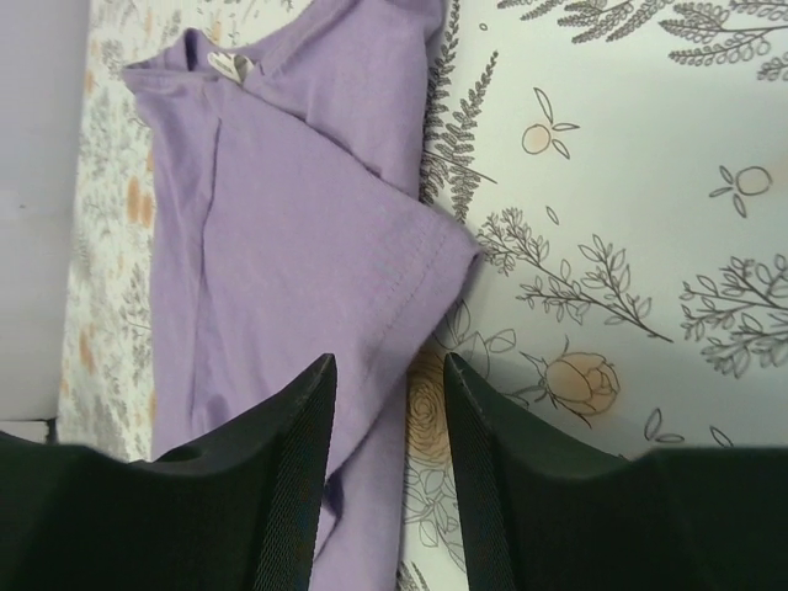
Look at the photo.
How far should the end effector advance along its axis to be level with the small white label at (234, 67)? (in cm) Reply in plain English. In the gripper's forward direction, the gap from the tips to the small white label at (234, 67) measures 15.4 centimetres.
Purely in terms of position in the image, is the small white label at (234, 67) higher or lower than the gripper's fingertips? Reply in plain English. The small white label at (234, 67) is higher in the image.
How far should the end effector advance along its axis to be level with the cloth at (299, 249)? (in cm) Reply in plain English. In the gripper's forward direction, the gap from the tips to the cloth at (299, 249) measures 6.2 centimetres.
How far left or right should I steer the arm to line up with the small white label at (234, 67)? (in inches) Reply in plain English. The off-center distance of the small white label at (234, 67) from the gripper centerline is 3.0 inches to the left.
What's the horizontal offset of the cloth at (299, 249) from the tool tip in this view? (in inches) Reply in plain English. The lateral move that lines the hand up with the cloth at (299, 249) is 1.5 inches to the left.
